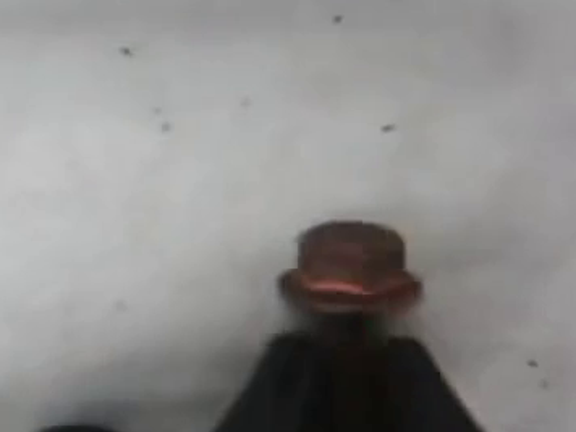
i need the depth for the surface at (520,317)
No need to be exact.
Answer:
129mm
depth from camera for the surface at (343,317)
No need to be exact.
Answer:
113mm
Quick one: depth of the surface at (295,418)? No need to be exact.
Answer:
92mm
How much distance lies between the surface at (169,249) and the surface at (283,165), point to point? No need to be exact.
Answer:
21mm
